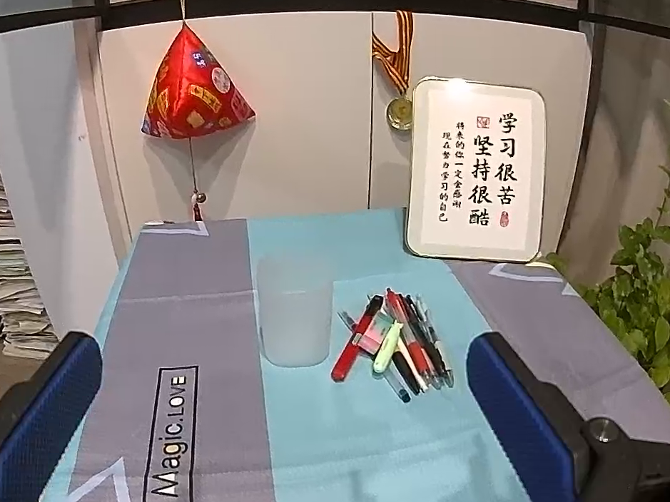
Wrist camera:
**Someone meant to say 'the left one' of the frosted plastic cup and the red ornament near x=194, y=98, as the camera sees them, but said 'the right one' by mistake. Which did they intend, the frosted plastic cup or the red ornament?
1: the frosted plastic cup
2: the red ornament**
2: the red ornament

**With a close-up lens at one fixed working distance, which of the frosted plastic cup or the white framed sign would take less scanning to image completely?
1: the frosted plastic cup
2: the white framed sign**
1: the frosted plastic cup

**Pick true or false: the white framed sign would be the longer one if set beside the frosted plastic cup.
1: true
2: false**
1: true

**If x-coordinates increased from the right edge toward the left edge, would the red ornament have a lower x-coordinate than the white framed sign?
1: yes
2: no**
2: no

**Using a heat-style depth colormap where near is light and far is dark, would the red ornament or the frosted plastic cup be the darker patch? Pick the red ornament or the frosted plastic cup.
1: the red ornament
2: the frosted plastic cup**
1: the red ornament

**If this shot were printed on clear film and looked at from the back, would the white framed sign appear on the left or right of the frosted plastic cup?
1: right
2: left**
2: left

